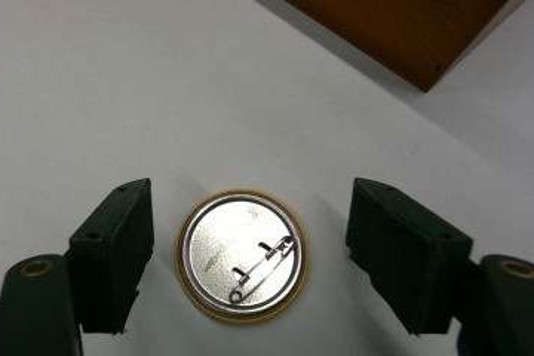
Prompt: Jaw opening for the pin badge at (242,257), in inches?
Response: Roughly 1.7 in.

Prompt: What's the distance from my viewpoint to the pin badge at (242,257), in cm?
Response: I'd estimate 10.7 cm.

